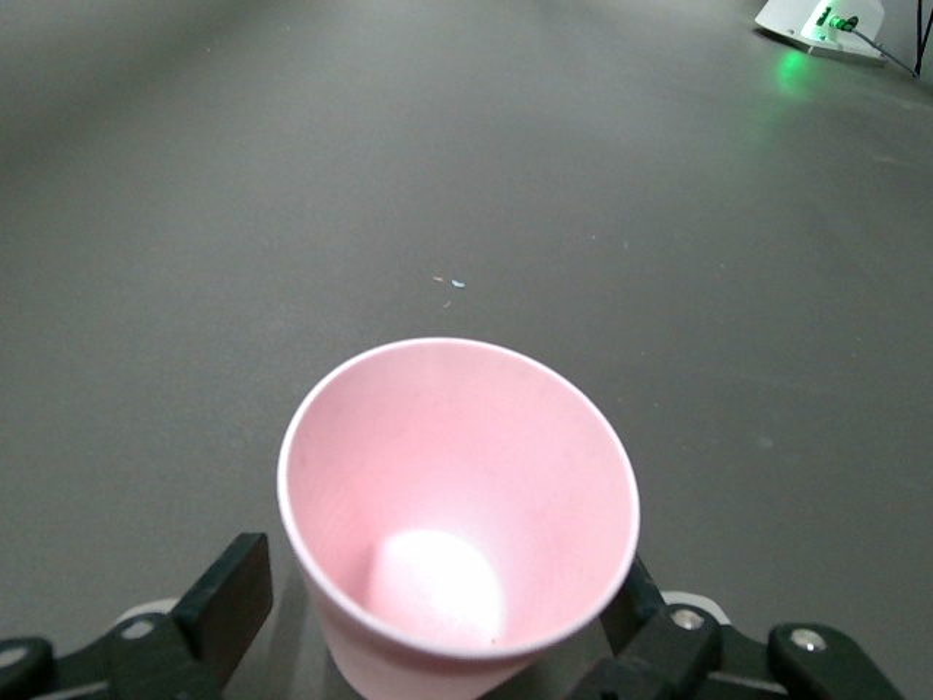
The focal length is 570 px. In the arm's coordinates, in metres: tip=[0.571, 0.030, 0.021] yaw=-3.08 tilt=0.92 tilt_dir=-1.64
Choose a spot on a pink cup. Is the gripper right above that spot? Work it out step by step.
Pink cup: at (459, 503)
Spot straight below the gripper: (433, 578)
Gap right in the image ≈ 0.006 m
Gap up in the image ≈ 0.015 m
Image right, in the arm's axes = (cos(yaw), sin(yaw)) = (cos(-3.08), sin(-3.08)) = (-0.998, -0.062)
Image up, in the arm's axes = (-sin(yaw), cos(yaw)) = (0.062, -0.998)
Move = gap right × image right + gap up × image up = 0.006 × (-0.998, -0.062) + 0.015 × (0.062, -0.998) = (-0.005, -0.015) m
Target = tip + move = (0.571, 0.030) + (-0.005, -0.015) = (0.566, 0.015) m
Length of the move = √((-0.005)² + (-0.015)²) = 0.016 m
Lined up (within 0.02 m)? 0.016 < 0.02, so yes
